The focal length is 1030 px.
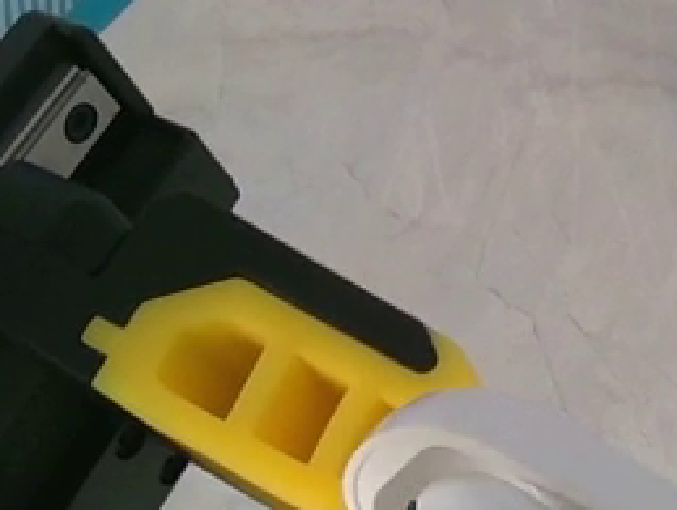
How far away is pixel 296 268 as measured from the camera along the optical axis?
4.88 inches

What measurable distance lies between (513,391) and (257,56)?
263 mm

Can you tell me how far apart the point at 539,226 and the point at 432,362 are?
0.339 meters

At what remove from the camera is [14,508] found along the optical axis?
0.150 meters

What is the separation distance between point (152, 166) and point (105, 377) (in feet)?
0.153

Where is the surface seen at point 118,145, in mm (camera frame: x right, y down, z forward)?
(-32, -16, 157)

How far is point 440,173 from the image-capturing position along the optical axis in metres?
0.489

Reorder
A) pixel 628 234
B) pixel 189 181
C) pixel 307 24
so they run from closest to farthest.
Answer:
pixel 189 181
pixel 628 234
pixel 307 24

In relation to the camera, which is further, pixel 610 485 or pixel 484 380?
pixel 484 380

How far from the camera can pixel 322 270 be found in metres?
0.124

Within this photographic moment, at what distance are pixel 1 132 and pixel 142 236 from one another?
0.104 feet

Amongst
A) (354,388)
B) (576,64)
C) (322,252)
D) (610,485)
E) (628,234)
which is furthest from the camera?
(322,252)

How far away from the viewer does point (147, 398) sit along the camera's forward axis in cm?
11.9

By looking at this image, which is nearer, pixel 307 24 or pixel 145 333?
pixel 145 333

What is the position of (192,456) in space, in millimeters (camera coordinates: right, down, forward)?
(-17, 24, 127)

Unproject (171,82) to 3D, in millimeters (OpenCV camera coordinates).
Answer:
(-97, -102, 621)

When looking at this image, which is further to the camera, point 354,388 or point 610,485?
point 354,388

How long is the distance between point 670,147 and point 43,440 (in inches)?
13.44

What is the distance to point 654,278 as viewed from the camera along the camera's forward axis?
0.410 meters

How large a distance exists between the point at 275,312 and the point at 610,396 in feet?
1.008

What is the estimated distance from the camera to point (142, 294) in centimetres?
12.3

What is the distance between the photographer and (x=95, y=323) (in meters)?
0.122

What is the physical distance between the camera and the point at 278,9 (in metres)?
0.596
